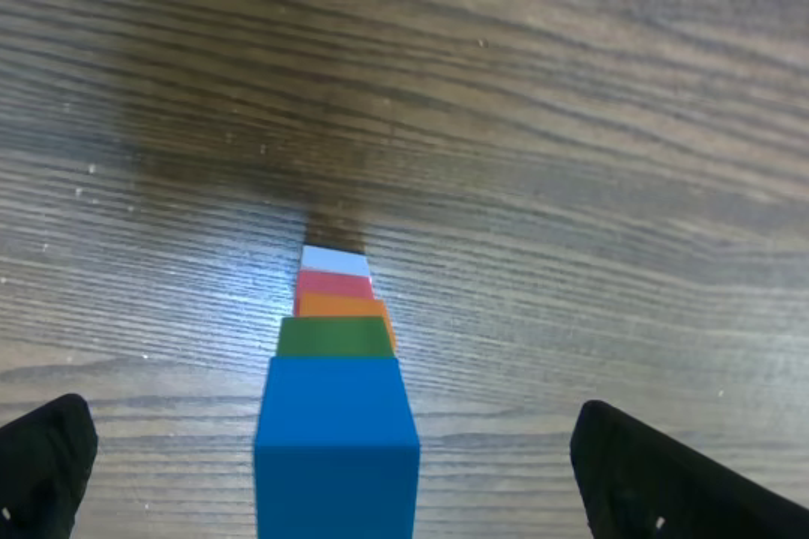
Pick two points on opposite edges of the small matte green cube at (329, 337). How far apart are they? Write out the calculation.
Actual size ≈ 2.6 cm
Opposite edges: (279, 337), (388, 337)
Size in pixels = 388 - 279 = 109 px
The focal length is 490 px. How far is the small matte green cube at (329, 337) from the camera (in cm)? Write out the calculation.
Distance from the camera = focal length × actual size / size in pixels = 490 × 2.6 / 109 = 11.7 cm
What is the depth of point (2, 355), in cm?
21.0
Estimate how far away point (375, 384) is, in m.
0.100
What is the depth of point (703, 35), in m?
0.177
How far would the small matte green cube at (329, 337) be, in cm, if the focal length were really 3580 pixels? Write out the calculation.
Distance from the camera = focal length × actual size / size in pixels = 3580 × 2.6 / 109 = 85.4 cm
